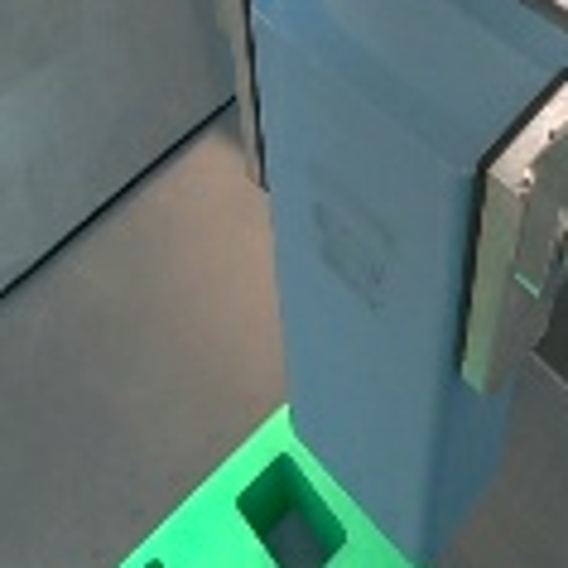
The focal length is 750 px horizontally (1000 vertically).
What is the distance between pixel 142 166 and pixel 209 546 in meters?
0.267

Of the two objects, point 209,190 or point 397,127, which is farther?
point 209,190

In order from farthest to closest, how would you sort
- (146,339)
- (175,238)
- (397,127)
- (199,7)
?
(199,7), (175,238), (146,339), (397,127)

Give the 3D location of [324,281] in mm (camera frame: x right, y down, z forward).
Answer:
(9, 0, 153)

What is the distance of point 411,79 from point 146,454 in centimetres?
36.8

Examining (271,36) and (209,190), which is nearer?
(271,36)

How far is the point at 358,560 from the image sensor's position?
0.359 metres

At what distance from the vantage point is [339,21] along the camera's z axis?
12.8 centimetres

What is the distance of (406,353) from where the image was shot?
141mm

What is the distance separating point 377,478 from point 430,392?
3.8cm

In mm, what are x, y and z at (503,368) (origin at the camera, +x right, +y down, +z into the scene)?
(39, 11, 131)

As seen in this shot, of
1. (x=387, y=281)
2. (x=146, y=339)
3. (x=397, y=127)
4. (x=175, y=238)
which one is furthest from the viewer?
(x=175, y=238)

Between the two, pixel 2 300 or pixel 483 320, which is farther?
pixel 2 300

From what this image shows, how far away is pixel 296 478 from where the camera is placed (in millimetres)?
397

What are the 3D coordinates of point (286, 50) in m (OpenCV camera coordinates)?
(0.001, -0.029, 0.130)

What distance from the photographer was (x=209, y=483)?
388 mm

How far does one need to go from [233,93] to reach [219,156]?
4.9 cm

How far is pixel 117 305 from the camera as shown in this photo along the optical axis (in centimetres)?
51.7

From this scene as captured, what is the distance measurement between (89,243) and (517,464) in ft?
1.033

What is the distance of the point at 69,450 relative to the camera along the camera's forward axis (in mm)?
465

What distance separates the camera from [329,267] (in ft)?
0.488

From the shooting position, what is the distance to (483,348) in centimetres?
12.7

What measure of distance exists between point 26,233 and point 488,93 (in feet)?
1.541
